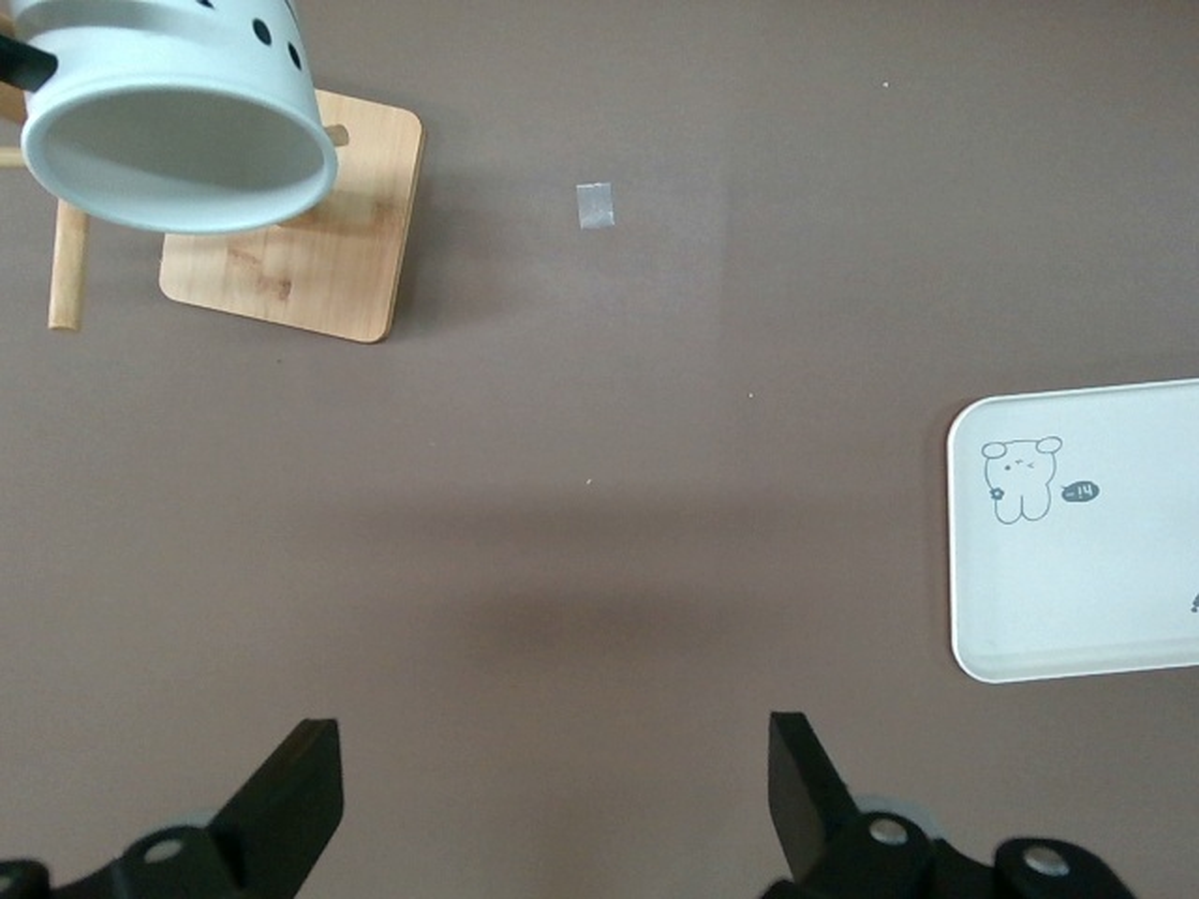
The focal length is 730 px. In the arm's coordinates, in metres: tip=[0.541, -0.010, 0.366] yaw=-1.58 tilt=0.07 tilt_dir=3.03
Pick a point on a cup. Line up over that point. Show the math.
Cup: at (173, 120)
Where the gripper would land: (594, 463)
Gap right in the picture ≈ -0.148 m
Gap up in the picture ≈ 0.173 m
Picture right, in the arm's axes = (cos(yaw), sin(yaw)) = (cos(-1.58), sin(-1.58)) = (-0.009, -1.000)
Picture up, in the arm's axes = (-sin(yaw), cos(yaw)) = (1.000, -0.009)
Move = gap right × picture right + gap up × picture up = -0.148 × (-0.009, -1.000) + 0.173 × (1.000, -0.009) = (0.174, 0.146) m
Goal = tip + move = (0.541, -0.010) + (0.174, 0.146) = (0.715, 0.136) m
Length of the move = √(0.174² + 0.146²) = 0.227 m
Lined up already (within 0.02 m)? 0.227 ≥ 0.02, so no
